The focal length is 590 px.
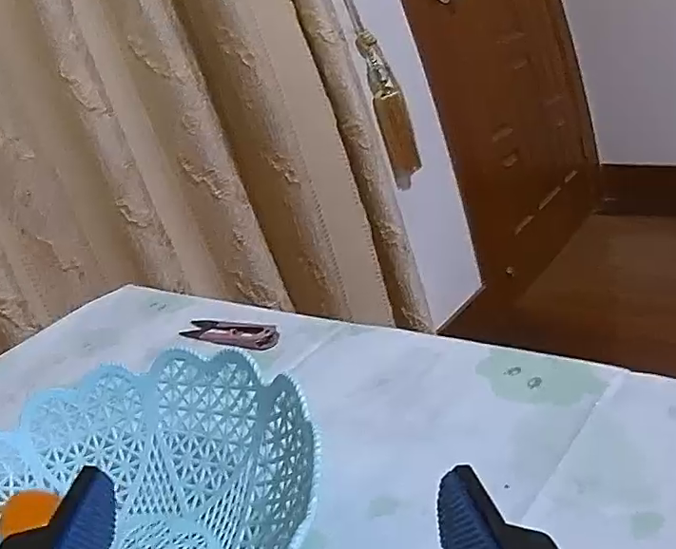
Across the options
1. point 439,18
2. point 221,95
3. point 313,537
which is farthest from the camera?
point 439,18

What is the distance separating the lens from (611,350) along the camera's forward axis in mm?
1440

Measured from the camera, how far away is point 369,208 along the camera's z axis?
1010 millimetres

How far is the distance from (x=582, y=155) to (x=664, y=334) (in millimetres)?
897

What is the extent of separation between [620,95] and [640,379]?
7.052 ft

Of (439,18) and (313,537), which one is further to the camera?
(439,18)

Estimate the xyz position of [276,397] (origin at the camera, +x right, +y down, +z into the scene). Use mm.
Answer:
(-23, 47, 217)

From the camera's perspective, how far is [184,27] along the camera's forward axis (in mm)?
839

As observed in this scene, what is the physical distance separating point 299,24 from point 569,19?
61.85 inches

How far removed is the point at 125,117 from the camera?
2.496ft

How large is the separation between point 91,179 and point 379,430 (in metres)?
0.650

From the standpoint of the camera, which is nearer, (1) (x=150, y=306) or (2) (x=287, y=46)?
(1) (x=150, y=306)

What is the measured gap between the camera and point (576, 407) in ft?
0.747

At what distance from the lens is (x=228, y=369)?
24.4cm

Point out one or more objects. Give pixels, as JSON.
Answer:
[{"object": "orange", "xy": [26, 513]}]

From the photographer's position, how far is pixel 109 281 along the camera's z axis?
2.690ft

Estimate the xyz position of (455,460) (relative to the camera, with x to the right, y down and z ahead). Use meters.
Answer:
(0.049, 0.074, 0.225)

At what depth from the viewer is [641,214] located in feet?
6.901
